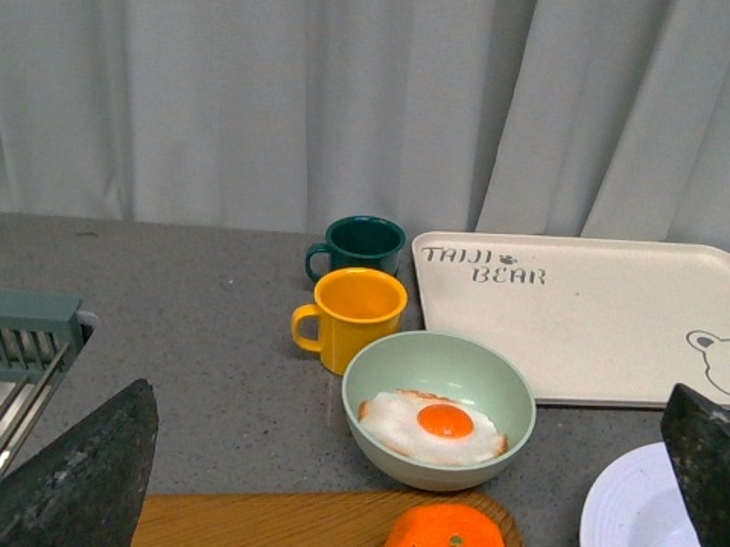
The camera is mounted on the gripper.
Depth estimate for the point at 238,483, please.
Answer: Maybe 0.416 m.
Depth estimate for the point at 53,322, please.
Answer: Maybe 0.550 m.
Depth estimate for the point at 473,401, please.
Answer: Maybe 0.473 m.
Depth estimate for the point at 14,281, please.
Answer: Maybe 0.609 m.
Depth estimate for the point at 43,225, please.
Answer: Maybe 0.709 m.
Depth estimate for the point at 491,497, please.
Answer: Maybe 0.423 m.
